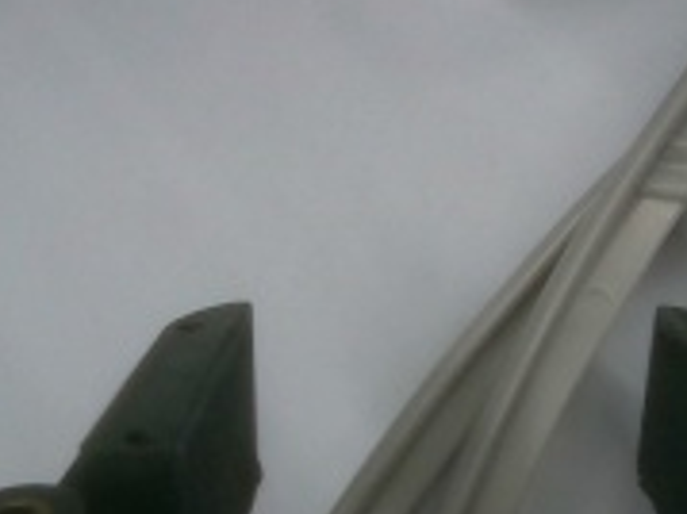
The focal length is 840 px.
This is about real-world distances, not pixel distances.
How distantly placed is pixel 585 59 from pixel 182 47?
0.079 metres

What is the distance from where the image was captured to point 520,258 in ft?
0.440

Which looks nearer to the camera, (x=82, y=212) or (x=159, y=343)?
(x=159, y=343)

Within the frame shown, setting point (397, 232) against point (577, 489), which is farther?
point (397, 232)

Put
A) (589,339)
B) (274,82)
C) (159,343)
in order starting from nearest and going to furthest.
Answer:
1. (159,343)
2. (589,339)
3. (274,82)

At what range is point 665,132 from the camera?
4.46 inches

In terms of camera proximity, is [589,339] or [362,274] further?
[362,274]

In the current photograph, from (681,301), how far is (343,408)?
0.055 meters

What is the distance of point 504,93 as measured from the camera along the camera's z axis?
0.476 feet

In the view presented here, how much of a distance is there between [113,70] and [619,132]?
102mm

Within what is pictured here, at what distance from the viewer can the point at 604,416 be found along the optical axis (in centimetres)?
12.1

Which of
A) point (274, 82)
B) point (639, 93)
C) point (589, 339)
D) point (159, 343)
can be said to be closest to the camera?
point (159, 343)

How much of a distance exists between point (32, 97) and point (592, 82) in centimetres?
11.4

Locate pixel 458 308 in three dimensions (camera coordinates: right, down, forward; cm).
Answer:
(1.9, 0.8, 13.4)

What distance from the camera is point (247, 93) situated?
16.2cm

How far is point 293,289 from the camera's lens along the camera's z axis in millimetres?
144

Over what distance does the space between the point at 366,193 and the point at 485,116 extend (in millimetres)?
24

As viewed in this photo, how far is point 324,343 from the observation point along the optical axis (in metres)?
0.139

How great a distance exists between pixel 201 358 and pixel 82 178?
0.094 meters

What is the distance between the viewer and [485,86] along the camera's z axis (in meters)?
0.147

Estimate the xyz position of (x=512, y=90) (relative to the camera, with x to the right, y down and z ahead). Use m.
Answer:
(0.029, -0.029, 0.145)

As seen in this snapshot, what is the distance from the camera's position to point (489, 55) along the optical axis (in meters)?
0.149

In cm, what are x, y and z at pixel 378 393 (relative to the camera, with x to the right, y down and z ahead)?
(0.6, 2.2, 13.3)
